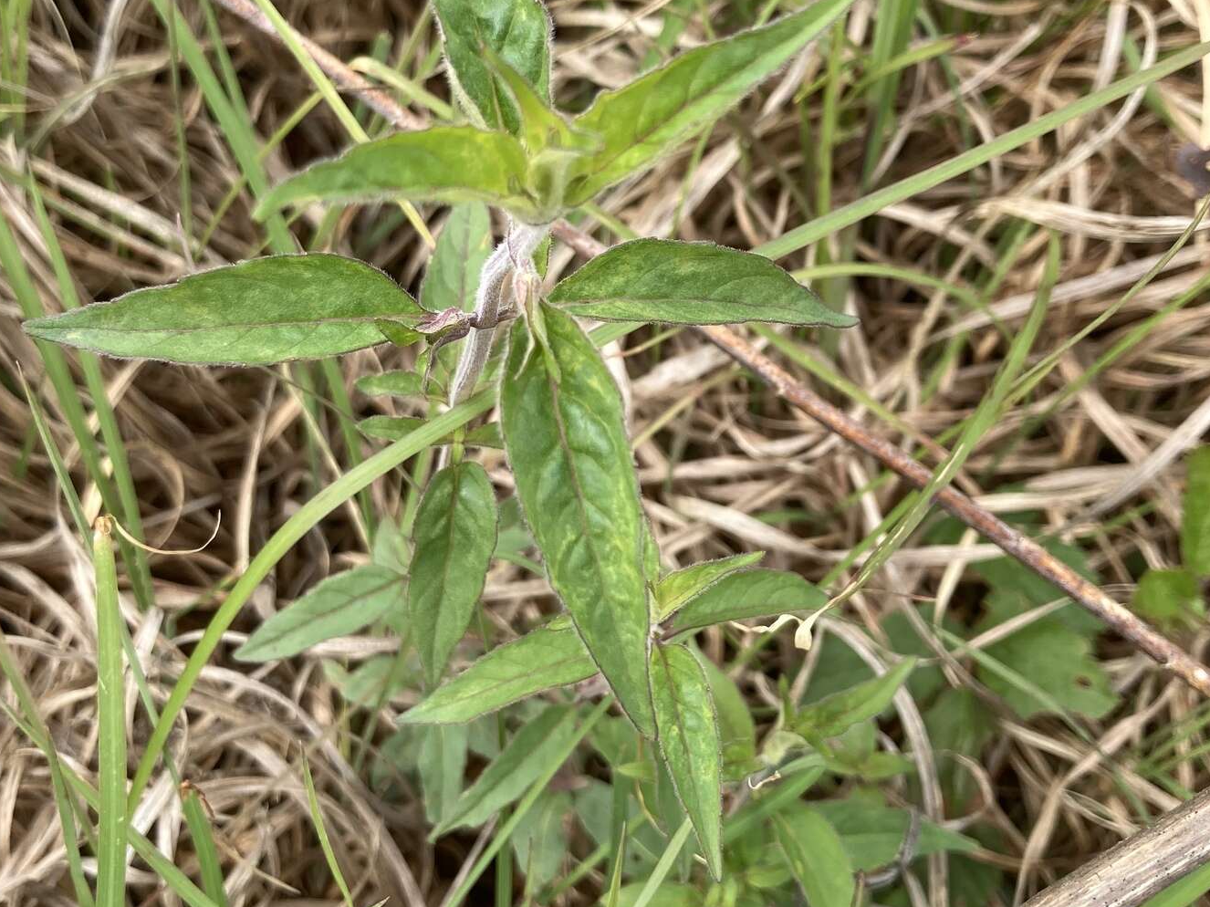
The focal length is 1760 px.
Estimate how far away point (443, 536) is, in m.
0.243
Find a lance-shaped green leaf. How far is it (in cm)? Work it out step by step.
Pixel: (579, 496)
Edges: (538, 306), (640, 728)
Size in pixels = sqrt((640 - 538)**2 + (728 - 306)**2) = 434 px
True size ~ 5.0 cm
Distance = focal length * true size / size in pixels = 1760 * 5.0 / 434 = 20.3 cm
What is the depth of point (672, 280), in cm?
21.3
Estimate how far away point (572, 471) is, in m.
0.204
